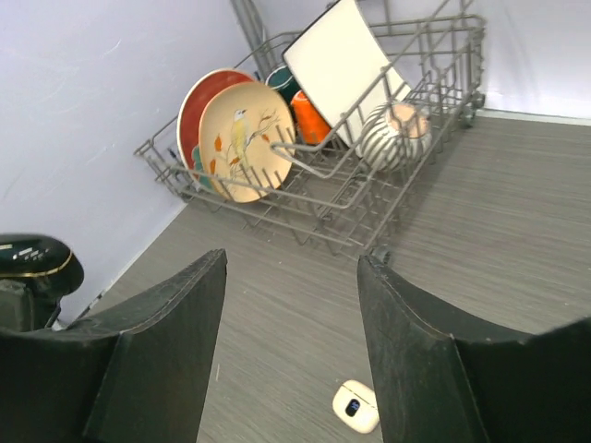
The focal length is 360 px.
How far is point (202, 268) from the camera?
4.82 inches

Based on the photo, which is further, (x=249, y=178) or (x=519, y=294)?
(x=249, y=178)

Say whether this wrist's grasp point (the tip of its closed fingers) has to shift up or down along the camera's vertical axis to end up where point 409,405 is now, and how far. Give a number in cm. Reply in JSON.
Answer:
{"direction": "down", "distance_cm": 2.4}

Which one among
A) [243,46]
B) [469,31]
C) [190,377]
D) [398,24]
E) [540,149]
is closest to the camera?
[190,377]

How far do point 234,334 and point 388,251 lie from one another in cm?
25.6

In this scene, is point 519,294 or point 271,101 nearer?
point 519,294

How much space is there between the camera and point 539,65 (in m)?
0.58

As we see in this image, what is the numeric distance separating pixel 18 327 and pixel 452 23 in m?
0.70

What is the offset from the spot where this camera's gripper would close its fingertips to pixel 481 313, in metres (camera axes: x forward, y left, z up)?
(0.284, -0.226, -0.094)

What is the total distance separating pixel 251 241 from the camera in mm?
639

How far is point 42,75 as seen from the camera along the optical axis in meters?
0.58

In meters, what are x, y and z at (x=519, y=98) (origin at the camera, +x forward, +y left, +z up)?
(0.639, -0.397, 0.219)

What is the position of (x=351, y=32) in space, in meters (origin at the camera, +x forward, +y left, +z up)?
(0.624, -0.095, 0.327)

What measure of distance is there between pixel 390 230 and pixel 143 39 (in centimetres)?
57.6

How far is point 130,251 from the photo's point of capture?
763 mm

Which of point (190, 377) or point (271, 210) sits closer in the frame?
point (190, 377)

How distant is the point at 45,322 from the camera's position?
8.92 inches

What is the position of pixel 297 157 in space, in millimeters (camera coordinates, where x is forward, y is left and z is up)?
(708, -2, 124)

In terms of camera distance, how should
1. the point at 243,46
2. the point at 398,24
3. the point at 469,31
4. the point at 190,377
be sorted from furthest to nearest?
the point at 243,46
the point at 398,24
the point at 469,31
the point at 190,377

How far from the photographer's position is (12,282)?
0.652 feet

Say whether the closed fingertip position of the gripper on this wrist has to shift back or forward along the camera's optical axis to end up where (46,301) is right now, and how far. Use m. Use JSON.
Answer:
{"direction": "forward", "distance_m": 0.065}

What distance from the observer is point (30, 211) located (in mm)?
608

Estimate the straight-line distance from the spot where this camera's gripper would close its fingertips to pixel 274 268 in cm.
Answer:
43.9

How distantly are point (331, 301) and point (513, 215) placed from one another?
0.28m

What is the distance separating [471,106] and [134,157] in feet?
2.13

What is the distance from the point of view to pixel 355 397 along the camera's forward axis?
39.8 cm

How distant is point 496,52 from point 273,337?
0.59 m
